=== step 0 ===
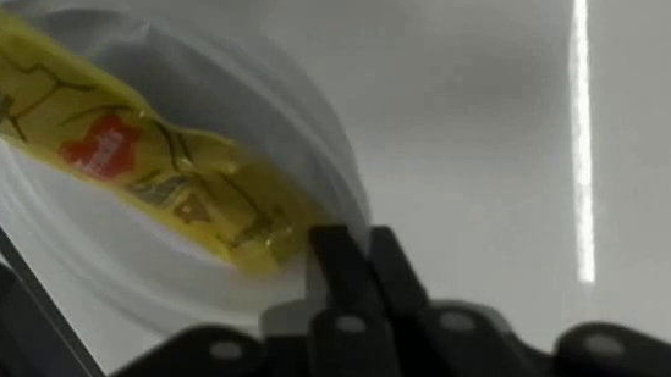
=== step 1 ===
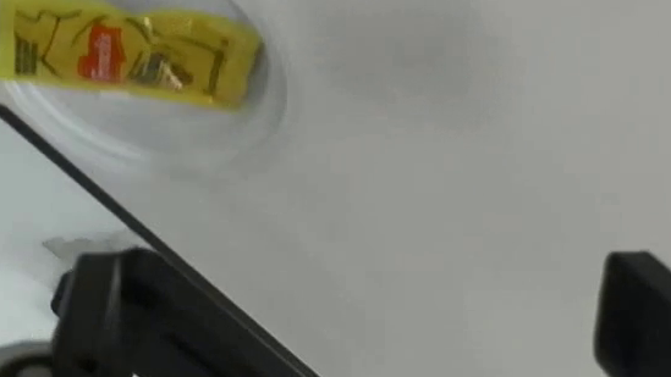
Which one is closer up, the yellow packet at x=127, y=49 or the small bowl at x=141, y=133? Looks like the yellow packet.
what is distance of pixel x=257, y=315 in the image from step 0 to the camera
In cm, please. I'd say 19.5 cm.
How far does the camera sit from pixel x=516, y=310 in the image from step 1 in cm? Roughly 33.8 cm from the viewpoint.
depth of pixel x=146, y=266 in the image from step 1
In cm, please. Pixel x=146, y=266 in the image from step 1 sits about 34.9 cm away.
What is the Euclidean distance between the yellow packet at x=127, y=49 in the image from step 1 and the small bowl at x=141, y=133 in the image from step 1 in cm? About 8.7 cm apart.
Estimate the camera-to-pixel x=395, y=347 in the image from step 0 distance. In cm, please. 12.5 cm from the camera.
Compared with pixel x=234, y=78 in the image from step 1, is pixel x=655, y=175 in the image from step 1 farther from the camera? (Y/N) Y
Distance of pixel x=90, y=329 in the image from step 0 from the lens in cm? Its depth is about 29.1 cm.
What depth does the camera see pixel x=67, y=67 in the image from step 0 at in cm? That's 14.5 cm.
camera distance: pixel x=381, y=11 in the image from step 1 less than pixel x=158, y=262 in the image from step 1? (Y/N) Y
